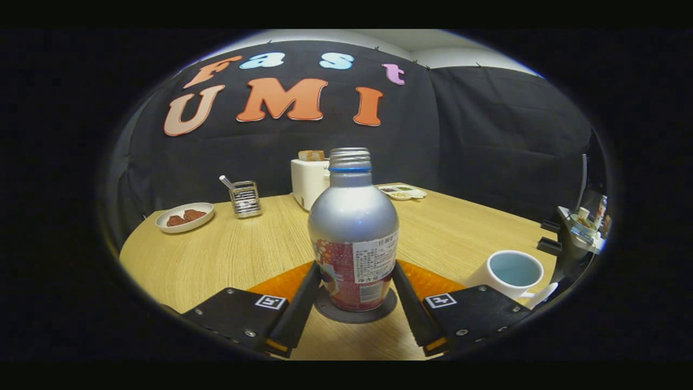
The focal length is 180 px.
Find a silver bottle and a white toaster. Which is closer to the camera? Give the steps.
Silver bottle: pixel (352, 218), depth ≈ 9.7 cm
White toaster: pixel (309, 171), depth ≈ 38.6 cm
Compare the depths: 9.7 < 38.6
Closer to the camera: silver bottle
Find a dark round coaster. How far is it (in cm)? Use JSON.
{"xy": [350, 317], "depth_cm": 12.8}
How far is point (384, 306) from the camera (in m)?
0.140
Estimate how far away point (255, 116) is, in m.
0.456
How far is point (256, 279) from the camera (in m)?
0.171
